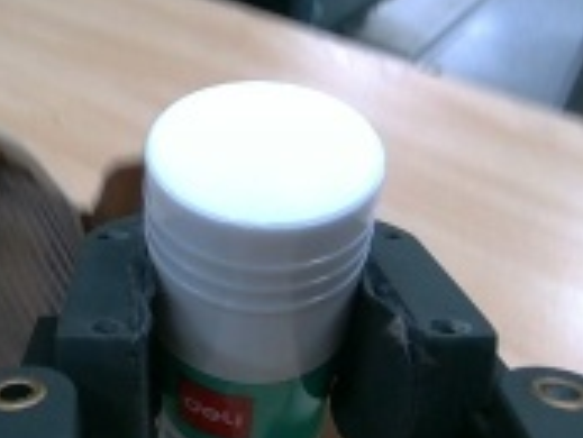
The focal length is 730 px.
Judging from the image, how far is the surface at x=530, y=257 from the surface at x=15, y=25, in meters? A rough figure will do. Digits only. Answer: 0.36
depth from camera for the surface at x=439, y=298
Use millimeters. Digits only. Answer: 86
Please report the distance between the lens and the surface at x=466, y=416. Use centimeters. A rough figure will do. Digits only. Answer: 8
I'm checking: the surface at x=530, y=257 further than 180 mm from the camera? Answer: Yes
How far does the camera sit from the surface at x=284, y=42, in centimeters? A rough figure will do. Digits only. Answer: 50
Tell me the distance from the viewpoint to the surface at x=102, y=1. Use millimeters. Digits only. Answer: 523
